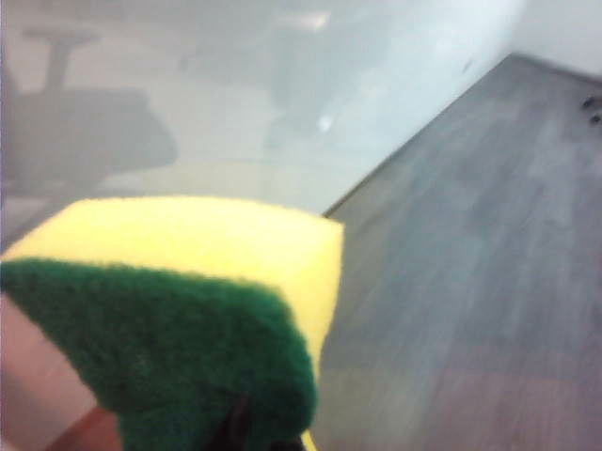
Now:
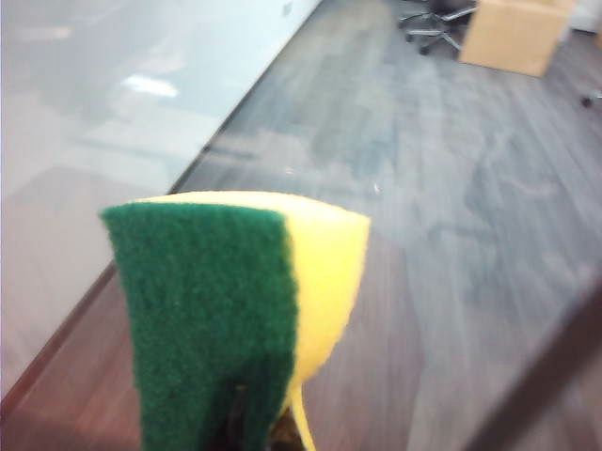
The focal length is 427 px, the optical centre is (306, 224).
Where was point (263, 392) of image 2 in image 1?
on the gripper
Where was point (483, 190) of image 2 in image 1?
out of view
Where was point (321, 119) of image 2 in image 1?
[486, 183]
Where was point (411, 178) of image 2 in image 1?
[592, 275]
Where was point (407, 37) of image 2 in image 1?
[595, 118]
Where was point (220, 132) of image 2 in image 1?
[376, 173]
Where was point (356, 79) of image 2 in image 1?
[531, 149]
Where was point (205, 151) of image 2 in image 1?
[357, 188]
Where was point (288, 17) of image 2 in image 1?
[468, 72]
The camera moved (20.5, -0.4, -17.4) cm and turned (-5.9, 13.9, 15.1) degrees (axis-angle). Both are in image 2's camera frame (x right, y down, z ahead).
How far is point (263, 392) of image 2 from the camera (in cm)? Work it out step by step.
In image 1: it moves with the camera, so can't triangulate
Depth ≈ 8.5 cm
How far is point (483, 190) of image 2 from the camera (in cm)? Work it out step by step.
In image 1: out of view, so can't triangulate
Depth ≈ 240.6 cm
